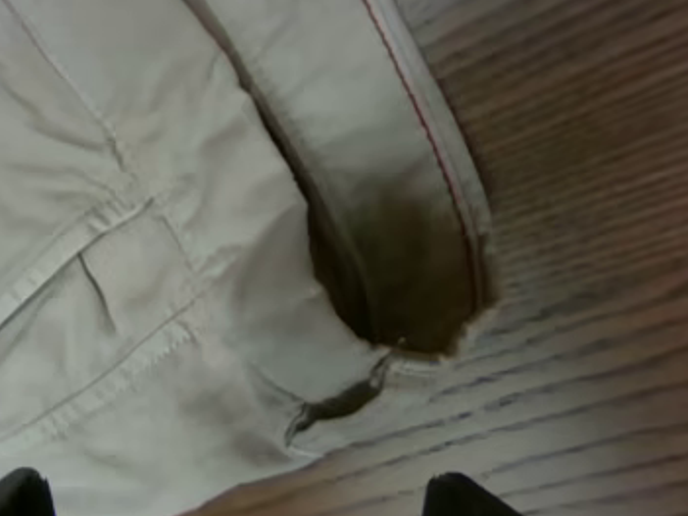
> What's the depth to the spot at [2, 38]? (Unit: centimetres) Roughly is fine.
Around 18 cm.
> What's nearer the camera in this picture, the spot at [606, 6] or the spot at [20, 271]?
That's the spot at [606, 6].
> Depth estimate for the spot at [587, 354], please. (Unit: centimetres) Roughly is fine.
Depth: 18 cm.
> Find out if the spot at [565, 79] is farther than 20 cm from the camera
No.
